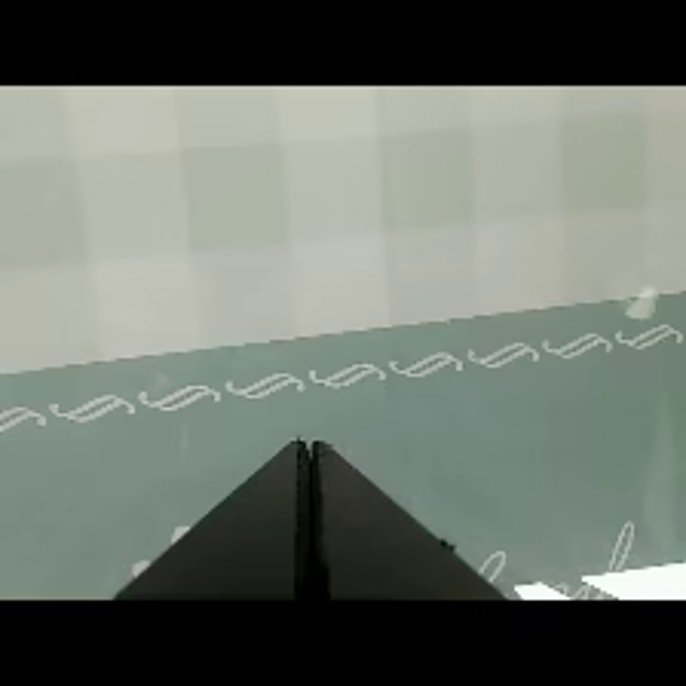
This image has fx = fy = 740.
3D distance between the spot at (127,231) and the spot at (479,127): 15.0 centimeters
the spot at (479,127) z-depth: 30.5 centimeters
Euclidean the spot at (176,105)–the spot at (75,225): 6.0 centimeters
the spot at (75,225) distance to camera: 28.3 centimeters
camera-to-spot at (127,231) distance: 28.7 centimeters
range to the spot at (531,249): 31.7 centimeters
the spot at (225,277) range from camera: 29.6 centimeters
